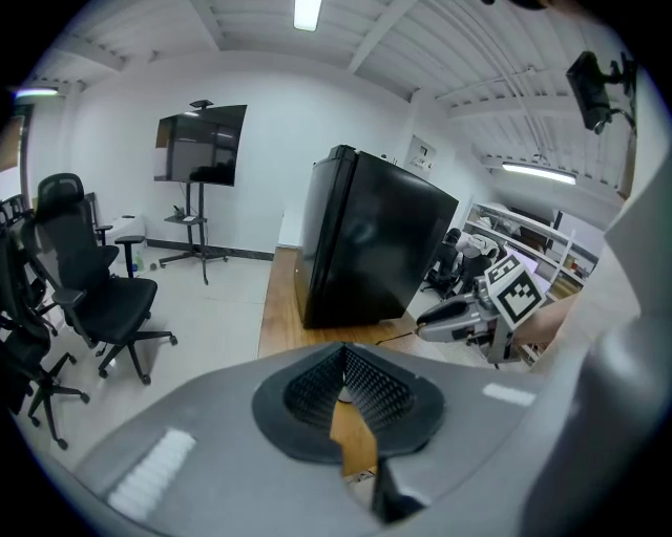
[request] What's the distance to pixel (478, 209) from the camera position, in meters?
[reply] Roughly 2.571 m
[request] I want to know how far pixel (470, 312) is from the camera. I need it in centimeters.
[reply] Roughly 19.2 cm
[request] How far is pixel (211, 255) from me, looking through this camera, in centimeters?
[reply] Roughly 168.9 cm
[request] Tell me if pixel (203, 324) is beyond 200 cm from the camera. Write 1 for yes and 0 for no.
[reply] 0
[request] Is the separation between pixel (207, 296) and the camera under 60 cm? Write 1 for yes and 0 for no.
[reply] 0
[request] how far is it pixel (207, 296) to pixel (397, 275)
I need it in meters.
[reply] Roughly 1.679 m
